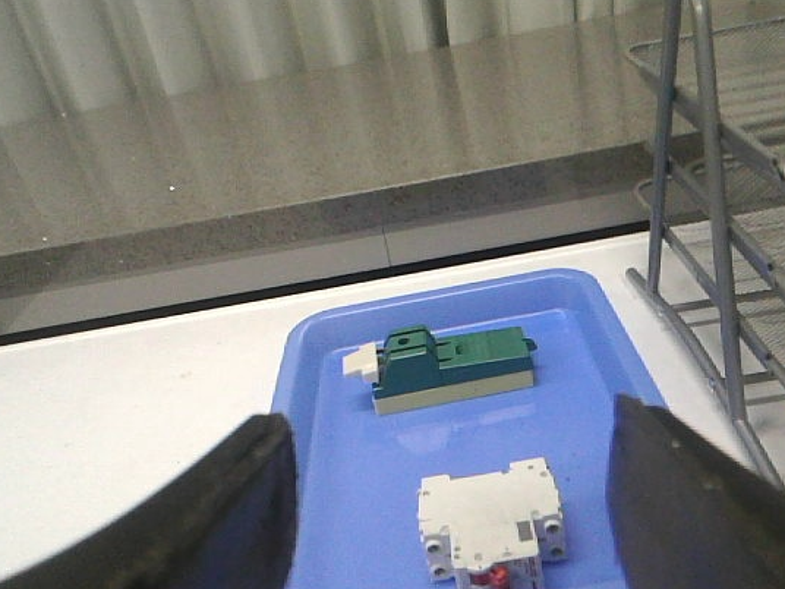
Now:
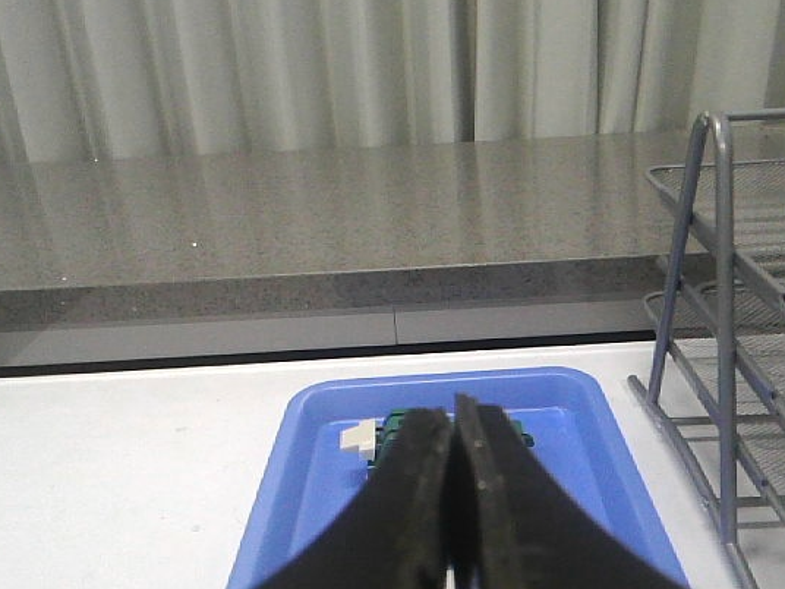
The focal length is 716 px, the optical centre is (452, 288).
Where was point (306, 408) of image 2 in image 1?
[306, 339]
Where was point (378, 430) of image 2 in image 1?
[379, 352]
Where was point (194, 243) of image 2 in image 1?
[172, 187]
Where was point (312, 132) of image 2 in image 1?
[280, 58]
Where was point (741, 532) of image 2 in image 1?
[750, 408]
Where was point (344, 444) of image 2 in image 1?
[347, 370]
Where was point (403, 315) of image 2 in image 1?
[393, 235]
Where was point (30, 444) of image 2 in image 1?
[38, 407]
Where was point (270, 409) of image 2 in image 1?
[271, 345]
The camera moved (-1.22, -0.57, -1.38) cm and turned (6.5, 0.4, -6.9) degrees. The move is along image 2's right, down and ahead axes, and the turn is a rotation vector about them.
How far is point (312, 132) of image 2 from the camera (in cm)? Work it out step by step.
In image 1: (280, 58)
Lens distortion: small
Corrected for the turn = (280, 58) rotated by (-6.5, -0.4, 6.9) degrees = (303, 126)
Parallax in x = 303 − 312 = -9 px, too small to triangulate
Estimated depth ≈ 127.6 cm
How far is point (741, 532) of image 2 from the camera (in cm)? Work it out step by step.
In image 1: (750, 408)
Lens distortion: small
Corrected for the turn = (750, 408) rotated by (-6.5, -0.4, 6.9) degrees = (731, 529)
Parallax in x = 731 − 741 = -10 px
Pixels from centre = 731 − 452 = 279 px
Depth = (focal length × move right − pixels from centre × move ahead) / parallax = (716 × (-1.22) − 279 × (-1.38)) / (-10) = (-873.52 − (-385.02)) / (-10) = -488.5 / (-10) = 48.9 cm
